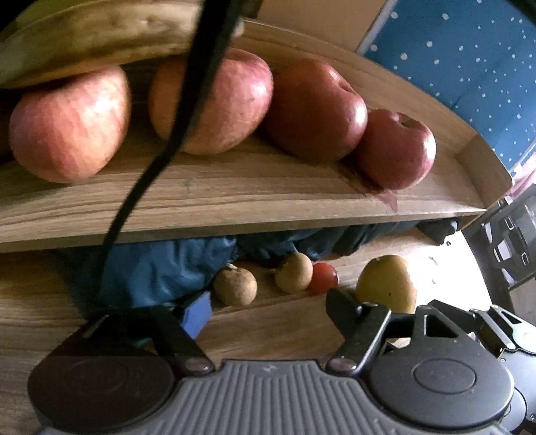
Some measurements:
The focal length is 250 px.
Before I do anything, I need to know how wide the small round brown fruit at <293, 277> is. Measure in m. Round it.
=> 0.03 metres
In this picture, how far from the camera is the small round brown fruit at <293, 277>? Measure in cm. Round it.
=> 17 centimetres
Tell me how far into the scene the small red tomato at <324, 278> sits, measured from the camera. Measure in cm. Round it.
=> 18 centimetres
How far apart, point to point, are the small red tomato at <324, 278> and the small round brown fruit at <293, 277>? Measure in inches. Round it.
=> 1 inch
